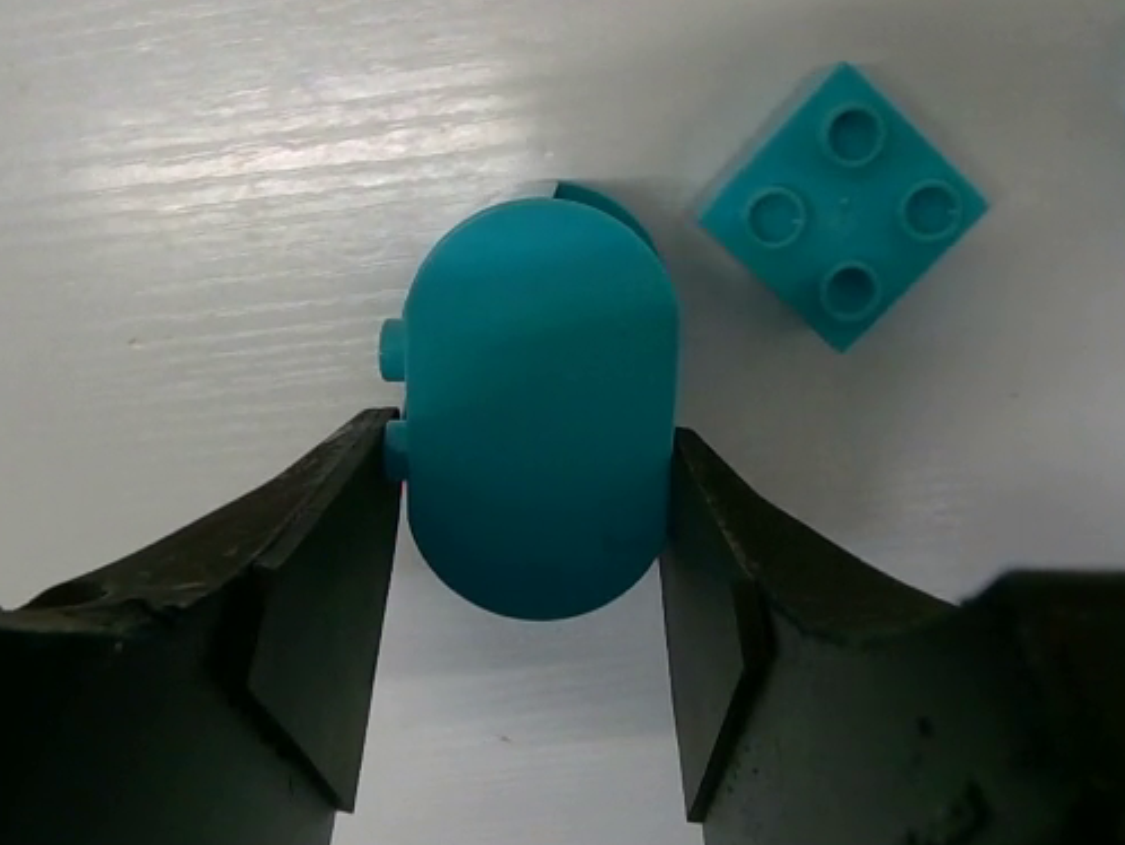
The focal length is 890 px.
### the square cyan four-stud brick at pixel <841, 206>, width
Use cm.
3.1

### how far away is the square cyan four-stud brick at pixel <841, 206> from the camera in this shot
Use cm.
13.1

